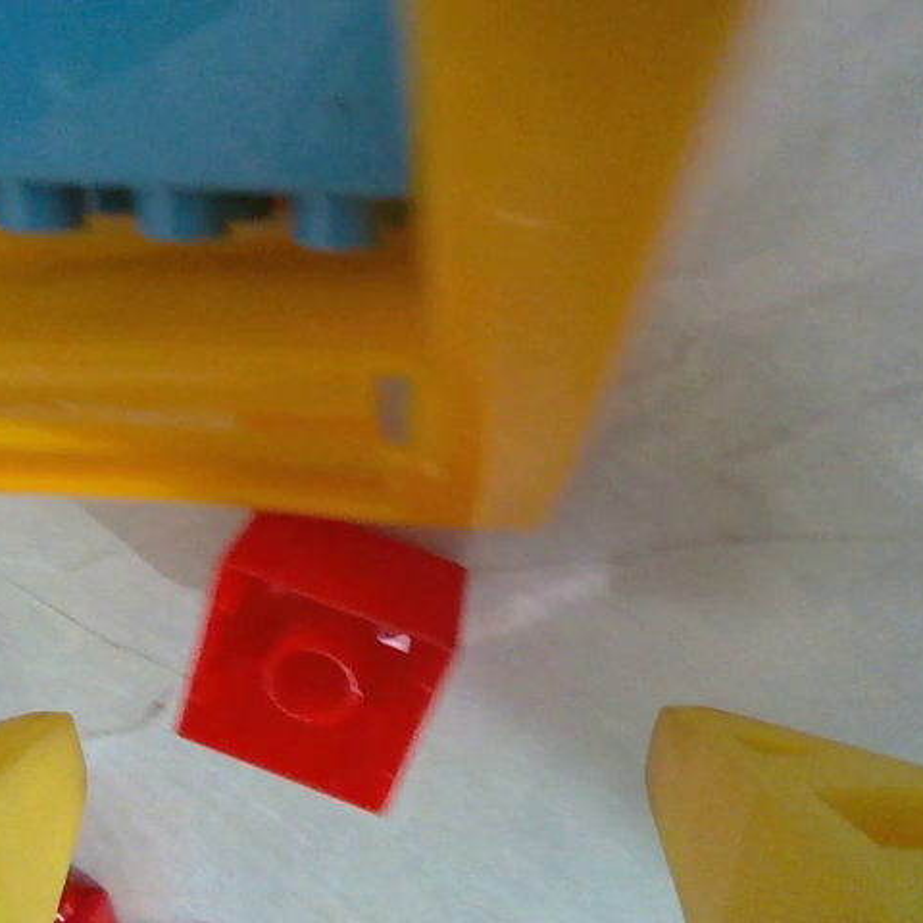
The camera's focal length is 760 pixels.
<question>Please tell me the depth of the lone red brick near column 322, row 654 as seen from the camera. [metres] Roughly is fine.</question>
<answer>Estimated at 0.10m.</answer>
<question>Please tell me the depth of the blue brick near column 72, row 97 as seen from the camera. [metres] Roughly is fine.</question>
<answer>Estimated at 0.07m.</answer>
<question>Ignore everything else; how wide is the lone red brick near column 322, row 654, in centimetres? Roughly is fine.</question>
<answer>About 3cm.</answer>
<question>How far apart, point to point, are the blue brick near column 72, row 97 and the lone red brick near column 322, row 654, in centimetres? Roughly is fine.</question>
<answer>Straight line: 7cm.</answer>
